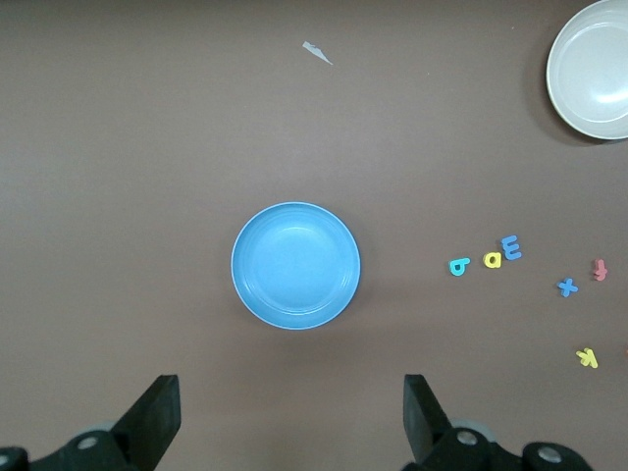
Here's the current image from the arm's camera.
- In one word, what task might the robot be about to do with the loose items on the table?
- Sorting
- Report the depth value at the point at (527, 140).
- 578 millimeters
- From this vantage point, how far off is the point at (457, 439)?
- 104 millimeters
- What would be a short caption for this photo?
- Tabletop with dishes and colorful letters
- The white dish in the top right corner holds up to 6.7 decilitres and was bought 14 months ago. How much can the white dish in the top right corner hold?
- It can hold up to 6.7 decilitres.
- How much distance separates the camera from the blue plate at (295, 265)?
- 598 millimeters
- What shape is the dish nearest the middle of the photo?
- Round
